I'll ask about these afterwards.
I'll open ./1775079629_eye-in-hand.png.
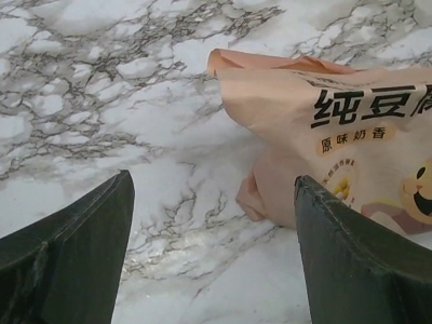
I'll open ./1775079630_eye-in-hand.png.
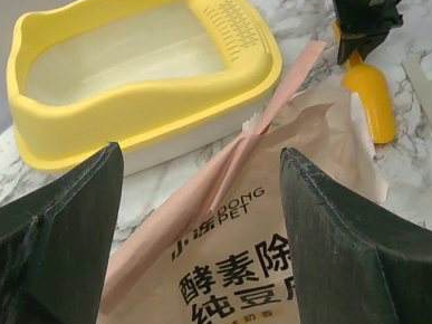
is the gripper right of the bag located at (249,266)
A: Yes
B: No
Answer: B
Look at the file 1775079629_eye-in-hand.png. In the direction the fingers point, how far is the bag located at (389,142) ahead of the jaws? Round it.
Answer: 3 inches
